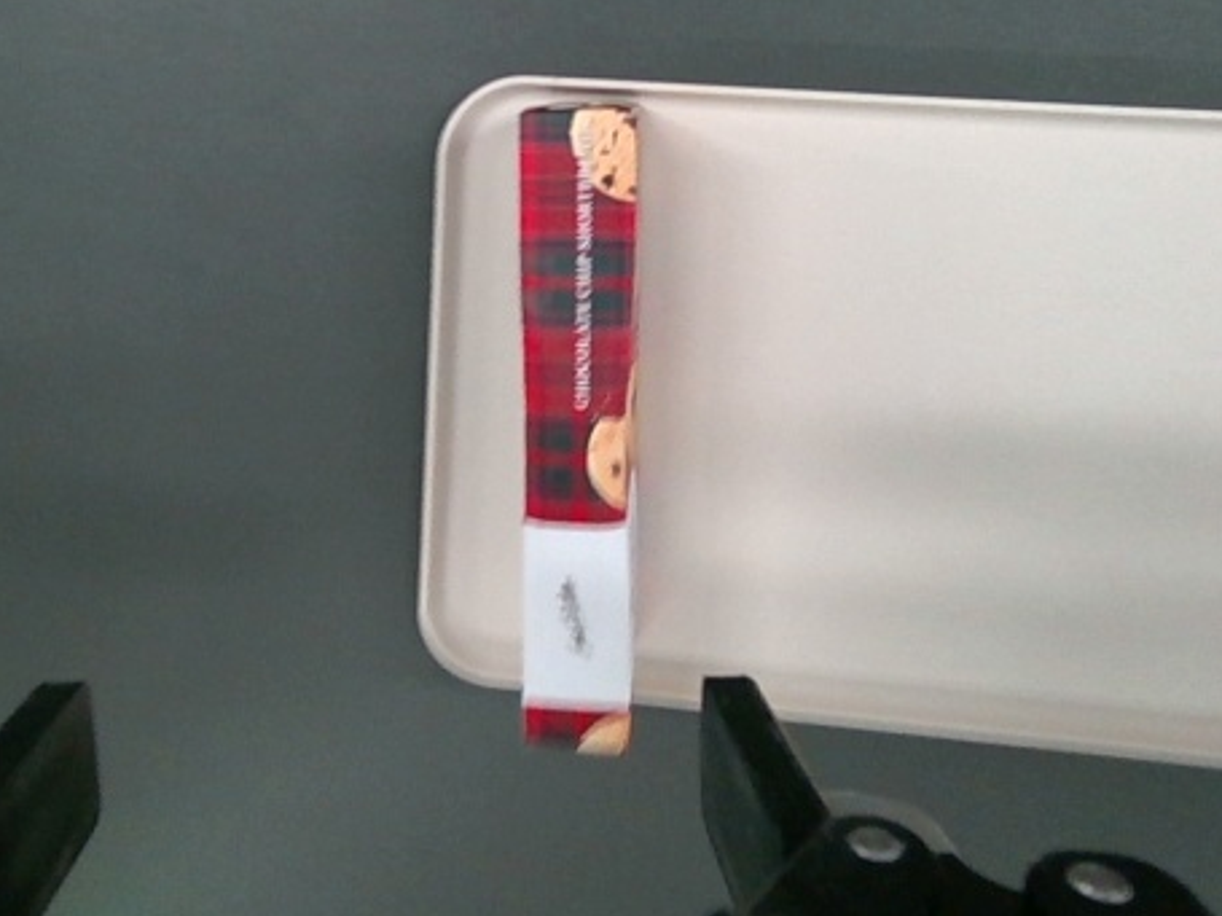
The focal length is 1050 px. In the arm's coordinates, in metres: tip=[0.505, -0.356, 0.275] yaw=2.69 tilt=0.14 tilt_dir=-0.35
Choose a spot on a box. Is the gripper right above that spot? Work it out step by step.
Box: at (578, 423)
Spot straight below the gripper: (521, 363)
Error right in the picture ≈ 0.024 m
Error up in the picture ≈ -0.011 m
Picture right, in the arm's axes = (cos(yaw), sin(yaw)) = (cos(2.69), sin(2.69)) = (-0.900, 0.436)
Picture up, in the arm's axes = (-sin(yaw), cos(yaw)) = (-0.436, -0.900)
Move = error right × picture right + error up × picture up = 0.024 × (-0.900, 0.436) + (-0.011) × (-0.436, -0.900) = (-0.017, 0.020) m
Goal = tip + move = (0.505, -0.356) + (-0.017, 0.020) = (0.488, -0.336) m
Length of the move = √((-0.017)² + 0.020²) = 0.026 m
Lined up (within 0.02 m)? 0.026 ≥ 0.02, so no
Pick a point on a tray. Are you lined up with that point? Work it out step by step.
Tray: at (997, 417)
Spot straight below the gripper: (521, 363)
Error right in the picture ≈ 0.184 m
Error up in the picture ≈ -0.020 m
Picture right, in the arm's axes = (cos(yaw), sin(yaw)) = (cos(2.69), sin(2.69)) = (-0.900, 0.436)
Picture up, in the arm's axes = (-sin(yaw), cos(yaw)) = (-0.436, -0.900)
Move = error right × picture right + error up × picture up = 0.184 × (-0.900, 0.436) + (-0.020) × (-0.436, -0.900) = (-0.157, 0.098) m
Goal = tip + move = (0.505, -0.356) + (-0.157, 0.098) = (0.348, -0.258) m
Length of the move = √((-0.157)² + 0.098²) = 0.185 m
Lined up (within 0.02 m)? 0.185 ≥ 0.02, so no
